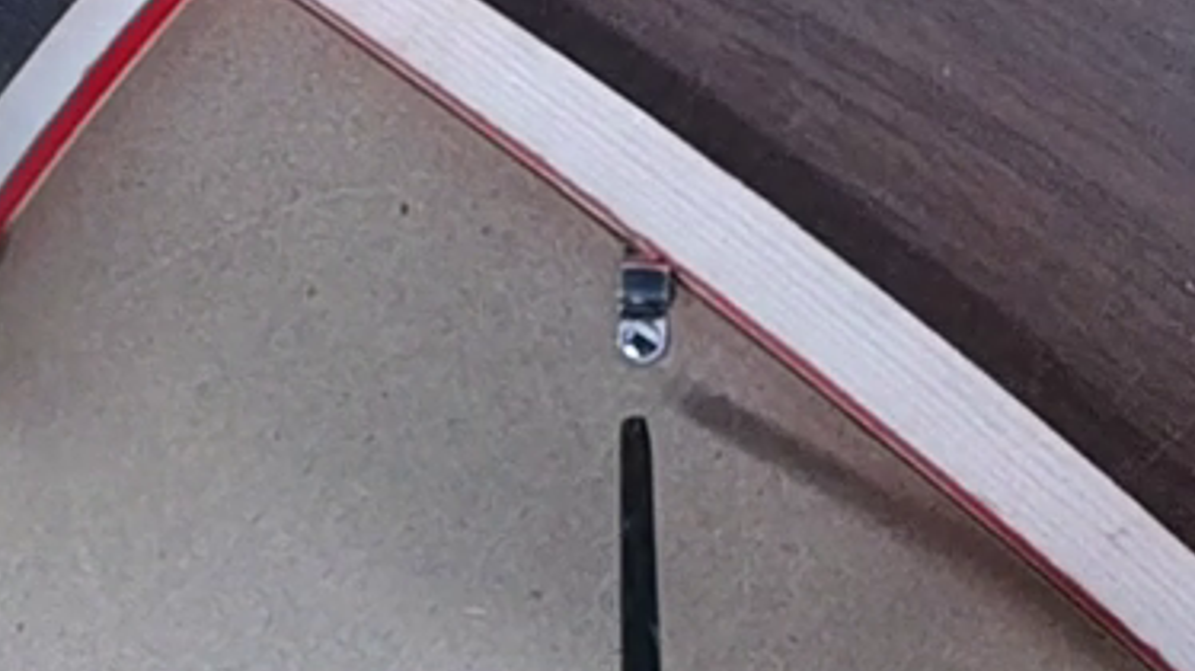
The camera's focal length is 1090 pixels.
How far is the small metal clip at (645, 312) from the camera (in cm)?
17.5
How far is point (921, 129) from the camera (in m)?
0.179
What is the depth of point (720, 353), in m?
0.169
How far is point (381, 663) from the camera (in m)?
0.169
